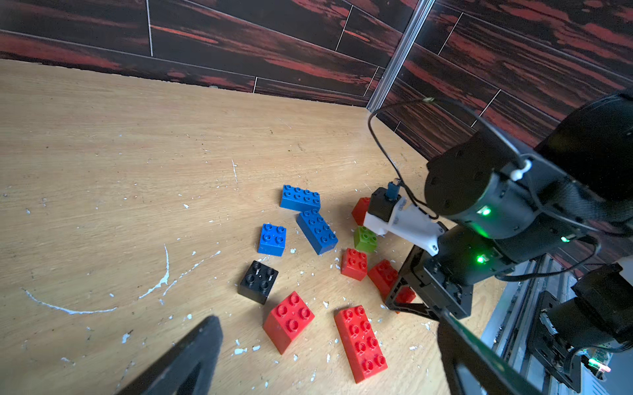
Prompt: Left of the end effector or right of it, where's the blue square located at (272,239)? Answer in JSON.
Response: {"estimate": "left"}

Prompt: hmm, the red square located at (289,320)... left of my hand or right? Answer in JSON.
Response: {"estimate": "left"}

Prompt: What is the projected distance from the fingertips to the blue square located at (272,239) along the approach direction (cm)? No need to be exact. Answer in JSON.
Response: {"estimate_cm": 16}

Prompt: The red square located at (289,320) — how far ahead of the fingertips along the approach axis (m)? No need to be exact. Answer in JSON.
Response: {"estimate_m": 0.07}

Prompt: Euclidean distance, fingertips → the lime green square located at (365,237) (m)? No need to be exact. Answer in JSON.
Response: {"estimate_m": 0.26}

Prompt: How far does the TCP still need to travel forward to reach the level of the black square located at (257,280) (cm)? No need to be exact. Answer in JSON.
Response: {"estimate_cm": 11}

